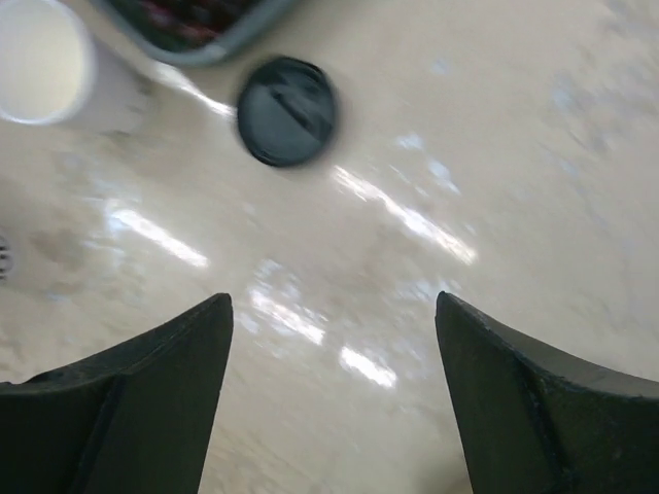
The estimated depth of the point at <299, 93> from the camera is 13.9 inches.
The camera sees the point at <609, 172> at a depth of 14.1 inches.
Looking through the camera, the point at <11, 371> is about 16.6 inches away.
The point at <90, 172> is at a depth of 15.4 inches.
